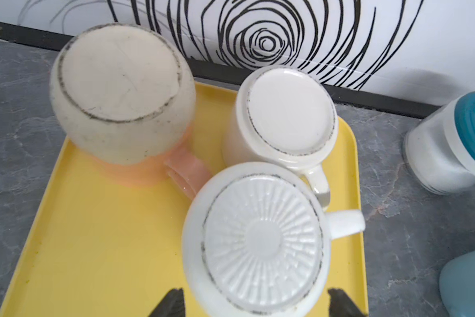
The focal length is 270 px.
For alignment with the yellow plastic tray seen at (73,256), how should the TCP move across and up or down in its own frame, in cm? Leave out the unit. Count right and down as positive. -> [-13.6, 7.1]
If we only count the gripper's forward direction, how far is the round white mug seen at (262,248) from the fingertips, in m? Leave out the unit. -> 0.053
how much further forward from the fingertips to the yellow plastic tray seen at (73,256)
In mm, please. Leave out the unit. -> 87
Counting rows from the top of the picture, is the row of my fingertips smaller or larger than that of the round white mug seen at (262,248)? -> larger
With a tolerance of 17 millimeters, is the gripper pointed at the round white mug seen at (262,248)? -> no
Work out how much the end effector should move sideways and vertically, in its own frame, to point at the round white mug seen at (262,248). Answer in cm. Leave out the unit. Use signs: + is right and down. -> [0.5, 3.1]
